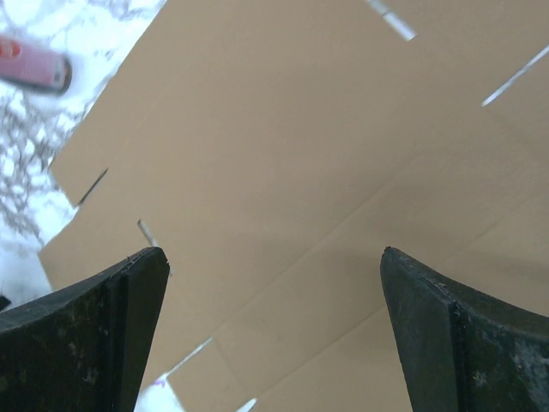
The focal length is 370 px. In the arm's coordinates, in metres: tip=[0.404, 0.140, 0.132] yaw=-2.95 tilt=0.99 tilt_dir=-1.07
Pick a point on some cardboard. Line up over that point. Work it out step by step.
Cardboard: pixel (294, 139)
Where the gripper would land: (350, 242)
Gap right in the image ≈ -0.040 m
Gap up in the image ≈ 0.074 m
Image right, in the arm's axes = (cos(yaw), sin(yaw)) = (cos(-2.95), sin(-2.95)) = (-0.982, -0.190)
Image up, in the arm's axes = (-sin(yaw), cos(yaw)) = (0.190, -0.982)
Move = gap right · image right + gap up · image up = -0.040 · (-0.982, -0.190) + 0.074 · (0.190, -0.982) = (0.053, -0.065) m
Target = tip + move = (0.404, 0.140) + (0.053, -0.065) = (0.457, 0.075) m
Distance to move = √(0.053² + (-0.065)²) = 0.084 m
Lined up already (within 0.02 m)? 0.084 ≥ 0.02, so no
